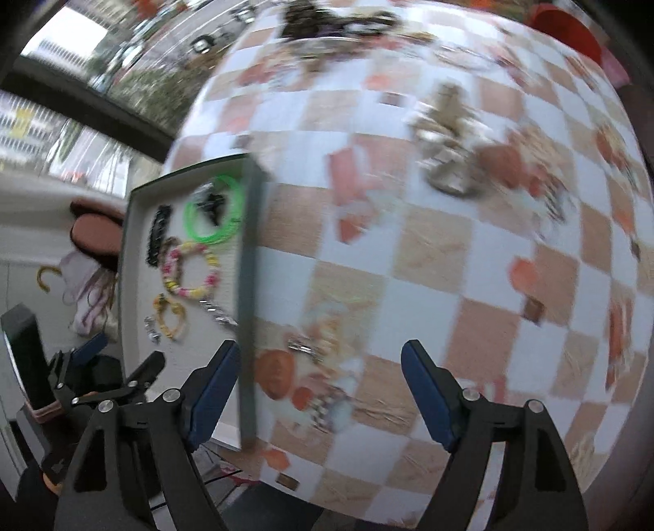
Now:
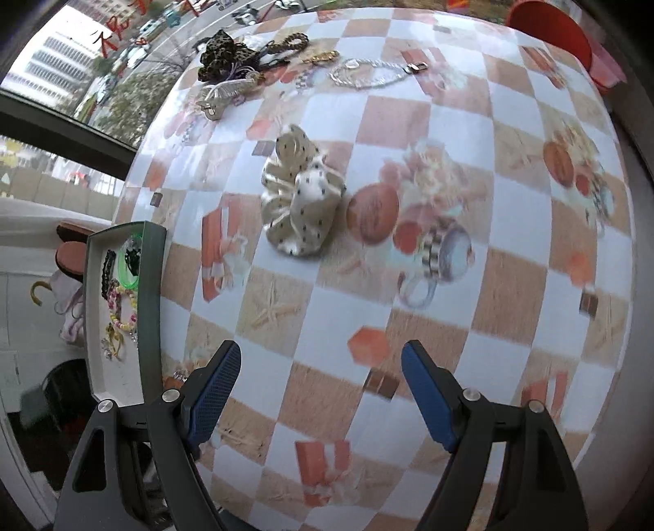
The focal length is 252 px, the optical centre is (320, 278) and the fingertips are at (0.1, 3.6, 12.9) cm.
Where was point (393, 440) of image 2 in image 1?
[540, 366]
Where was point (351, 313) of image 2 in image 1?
[506, 246]
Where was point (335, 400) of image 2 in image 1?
[497, 332]
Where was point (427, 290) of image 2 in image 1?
[553, 228]
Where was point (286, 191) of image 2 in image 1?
[445, 135]
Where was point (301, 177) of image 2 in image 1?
[472, 124]
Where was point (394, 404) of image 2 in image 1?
[543, 328]
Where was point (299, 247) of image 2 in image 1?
[466, 185]
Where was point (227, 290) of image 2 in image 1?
[376, 229]
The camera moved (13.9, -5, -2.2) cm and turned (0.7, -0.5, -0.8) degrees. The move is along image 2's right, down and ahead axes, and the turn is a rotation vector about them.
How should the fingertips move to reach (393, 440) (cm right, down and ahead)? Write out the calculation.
Match in image 1: (540, 366)
Lens distortion: too large to triangulate
Depth by eye ≈ 17.2 cm
Right of the camera ≈ 6.1 cm
Down from the camera ≈ 13.6 cm
From the fingertips = (right, down, depth) - fingertips = (6.1, 13.6, 17.2) - (0.1, 3.6, 12.9) = (6.0, 10.0, 4.3) cm
Between the fingers? no
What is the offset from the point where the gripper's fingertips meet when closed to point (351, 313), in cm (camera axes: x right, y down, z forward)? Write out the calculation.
Match in image 1: (506, 246)
Lens distortion: too large to triangulate
Depth by eye ≈ 19.3 cm
Right of the camera = (x - centre x) · depth / focal length = (351 - 320) · 19.3 / 252 = 2.4 cm
Down from the camera = (y - centre y) · depth / focal length = (313 - 278) · 19.3 / 252 = 2.7 cm
From the fingertips = (right, down, depth) - fingertips = (2.4, 2.7, 19.3) - (0.1, 3.6, 12.9) = (2.3, -0.9, 6.4) cm
Between the fingers? no
